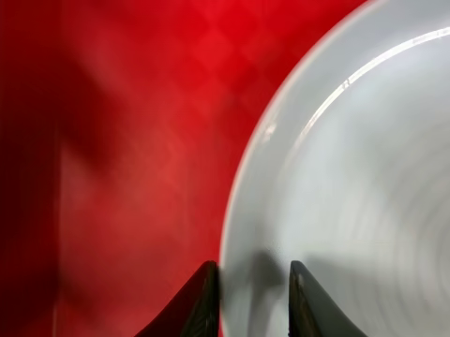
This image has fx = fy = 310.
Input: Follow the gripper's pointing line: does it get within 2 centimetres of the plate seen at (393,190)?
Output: No.
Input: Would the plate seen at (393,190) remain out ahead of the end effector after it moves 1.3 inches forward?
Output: No.
